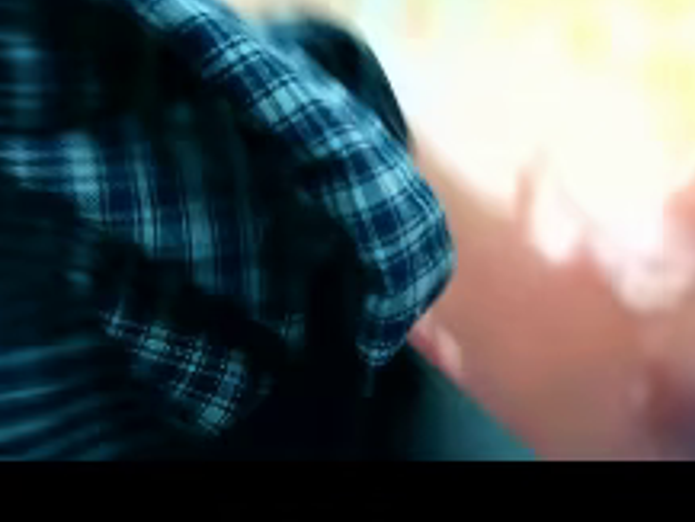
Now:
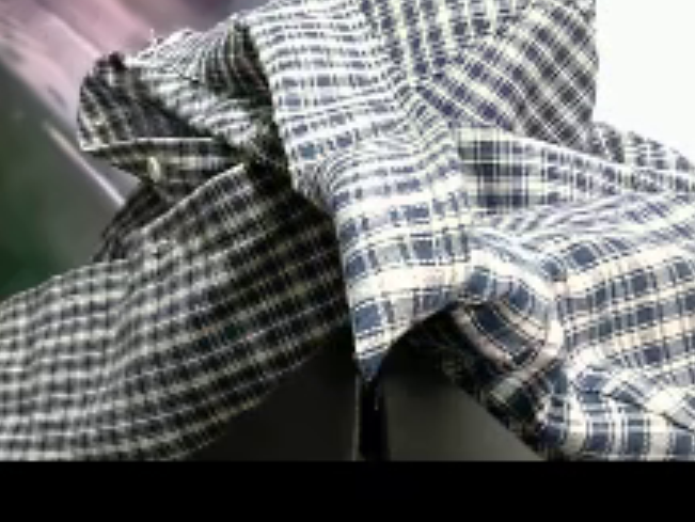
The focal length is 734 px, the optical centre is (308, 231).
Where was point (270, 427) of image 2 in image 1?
on the gripper
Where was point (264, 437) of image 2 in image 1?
on the gripper
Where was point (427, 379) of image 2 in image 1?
on the gripper
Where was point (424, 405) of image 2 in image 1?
on the gripper
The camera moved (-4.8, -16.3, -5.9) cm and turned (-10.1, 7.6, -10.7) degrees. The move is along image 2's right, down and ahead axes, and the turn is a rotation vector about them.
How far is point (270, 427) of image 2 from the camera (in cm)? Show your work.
Match in image 1: it moves with the camera, so can't triangulate
Depth by eye ≈ 11.2 cm
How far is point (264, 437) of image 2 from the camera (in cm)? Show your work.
Match in image 1: it moves with the camera, so can't triangulate
Depth by eye ≈ 10.9 cm
